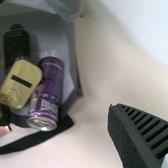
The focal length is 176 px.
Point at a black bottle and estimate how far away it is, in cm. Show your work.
Pixel: (16, 45)
Endpoints: (3, 47), (30, 45)
Apparent size = sqrt((30 - 3)^2 + (47 - 45)^2) = 27 px
Real size ≈ 6.1 cm
Distance = focal length * real size / apparent size = 176 * 6.1 / 27 = 39.8 cm
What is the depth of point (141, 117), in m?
0.094
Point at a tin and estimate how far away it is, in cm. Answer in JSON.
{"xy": [21, 82], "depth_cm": 33.5}
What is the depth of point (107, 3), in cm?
46.5
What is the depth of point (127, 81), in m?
0.399
